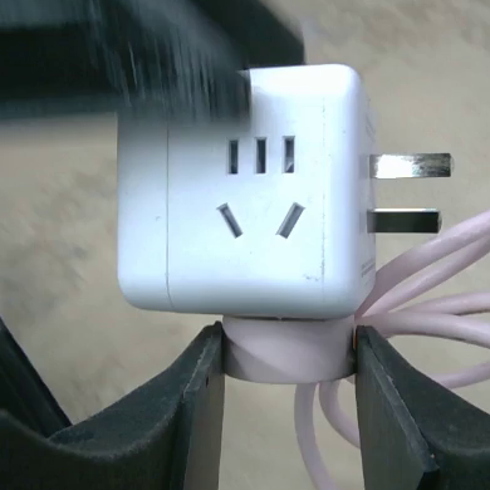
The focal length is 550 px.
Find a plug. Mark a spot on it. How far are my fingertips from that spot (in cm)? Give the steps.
Where the fingertips would meet: pixel (293, 331), depth ≈ 14.8 cm
Plug: pixel (251, 220), depth ≈ 10.7 cm
Ahead = object depth − fingertip depth = 10.7 − 14.8 = -4.1 cm
Right of the fingertips ≈ -0.8 cm
Down from the fingertips ≈ -2.9 cm
Total distance = √(ahead² + right² + down²) = √((-4.1)² + (-0.8)² + (-2.9)²) = 5.1 cm
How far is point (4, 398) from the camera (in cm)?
37.3
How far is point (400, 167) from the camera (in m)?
0.126
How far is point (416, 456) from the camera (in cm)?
7.0
